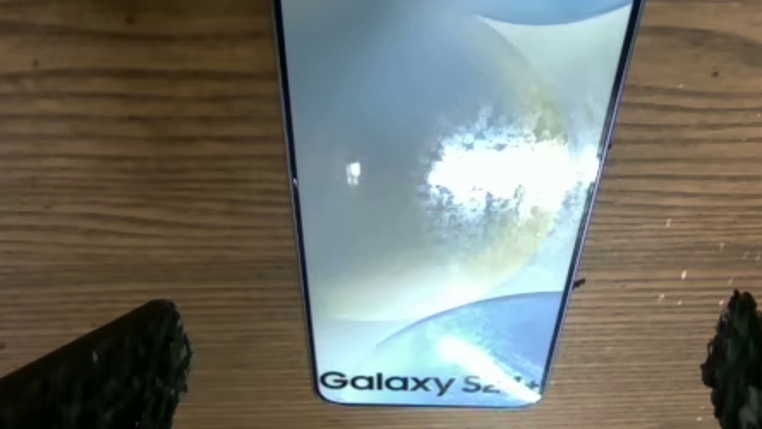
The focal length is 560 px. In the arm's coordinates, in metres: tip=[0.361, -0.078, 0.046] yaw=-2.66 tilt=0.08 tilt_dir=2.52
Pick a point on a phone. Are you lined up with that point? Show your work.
Phone: pixel (459, 136)
Going straight down, the gripper lands at: (449, 174)
Gap right in the picture ≈ 0.002 m
Gap up in the picture ≈ 0.011 m
Picture right, in the arm's axes = (cos(yaw), sin(yaw)) = (cos(-2.66), sin(-2.66)) = (-0.886, -0.463)
Picture up, in the arm's axes = (-sin(yaw), cos(yaw)) = (0.463, -0.886)
Move = gap right × picture right + gap up × picture up = 0.002 × (-0.886, -0.463) + 0.011 × (0.463, -0.886) = (0.003, -0.011) m
New position = tip + move = (0.361, -0.078) + (0.003, -0.011) = (0.364, -0.089) m
Distance to move = √(0.003² + (-0.011)²) = 0.011 m
Lined up (within 0.02 m)? 0.011 < 0.02, so yes
